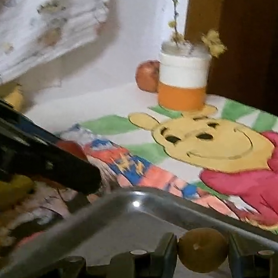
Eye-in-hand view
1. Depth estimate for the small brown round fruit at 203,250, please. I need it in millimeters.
126 millimeters.
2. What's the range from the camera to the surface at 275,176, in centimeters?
30.0 centimeters.
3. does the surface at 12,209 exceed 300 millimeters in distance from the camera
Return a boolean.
False
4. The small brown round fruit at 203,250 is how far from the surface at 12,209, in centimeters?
19.7 centimeters.
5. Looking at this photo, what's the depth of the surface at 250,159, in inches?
13.2 inches.
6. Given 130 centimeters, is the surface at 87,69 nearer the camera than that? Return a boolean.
True
